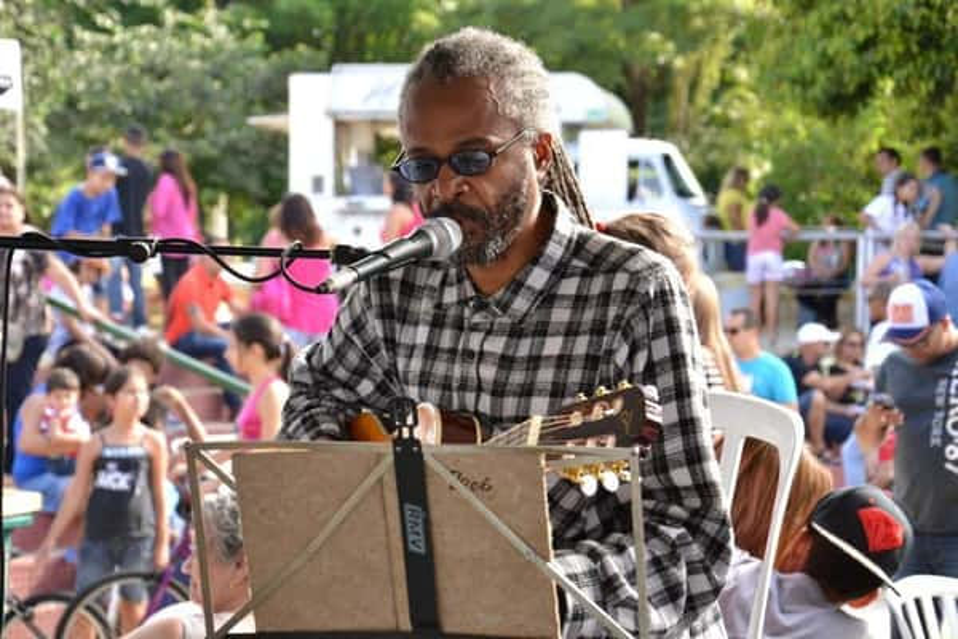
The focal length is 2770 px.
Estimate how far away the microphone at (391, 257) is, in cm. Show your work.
Edge pixels: (317, 285), (462, 241)
True span across the line of sight ≈ 22.0 cm
Span in the image = √((462 - 317)² + (285 - 241)²) = 152 px
Distance from the camera = focal length × true span / span in the image = 2770 × 22.0 / 152 = 400.9 cm
